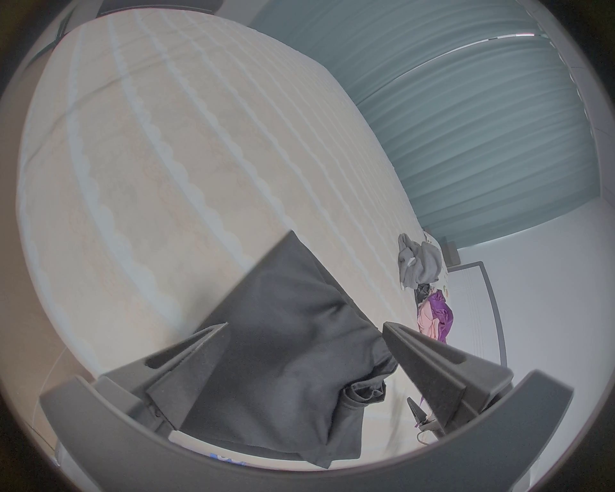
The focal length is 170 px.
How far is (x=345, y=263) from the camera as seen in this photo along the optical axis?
26.6 cm

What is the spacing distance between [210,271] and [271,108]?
293 mm

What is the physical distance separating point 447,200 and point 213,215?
5.911 ft

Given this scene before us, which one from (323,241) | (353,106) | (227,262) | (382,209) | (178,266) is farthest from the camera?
(353,106)

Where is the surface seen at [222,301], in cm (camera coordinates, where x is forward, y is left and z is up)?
(12.6, 7.1, -4.6)

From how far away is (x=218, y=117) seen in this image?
16.2 cm

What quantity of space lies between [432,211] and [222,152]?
5.893 ft

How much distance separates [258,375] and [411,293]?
589 millimetres

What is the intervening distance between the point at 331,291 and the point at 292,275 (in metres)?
0.052

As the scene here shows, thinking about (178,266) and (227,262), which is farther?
(227,262)

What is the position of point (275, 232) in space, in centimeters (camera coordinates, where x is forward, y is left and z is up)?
(18.5, 3.6, 1.6)

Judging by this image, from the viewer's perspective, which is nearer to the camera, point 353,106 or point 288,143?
point 288,143

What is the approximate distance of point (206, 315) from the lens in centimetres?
11.3

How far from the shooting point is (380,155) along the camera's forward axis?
794 millimetres

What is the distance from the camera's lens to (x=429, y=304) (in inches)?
20.67

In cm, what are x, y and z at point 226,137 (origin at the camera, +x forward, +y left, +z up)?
(16.6, 9.7, 13.1)

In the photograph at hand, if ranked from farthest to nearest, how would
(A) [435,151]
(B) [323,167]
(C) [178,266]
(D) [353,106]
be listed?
(A) [435,151] > (D) [353,106] > (B) [323,167] > (C) [178,266]

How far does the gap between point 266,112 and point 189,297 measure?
29.3 centimetres

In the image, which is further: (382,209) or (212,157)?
(382,209)

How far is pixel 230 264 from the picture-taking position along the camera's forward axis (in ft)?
0.460

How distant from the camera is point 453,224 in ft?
4.336

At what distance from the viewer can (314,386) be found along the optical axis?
0.146 meters

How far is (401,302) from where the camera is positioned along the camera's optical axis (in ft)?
1.389
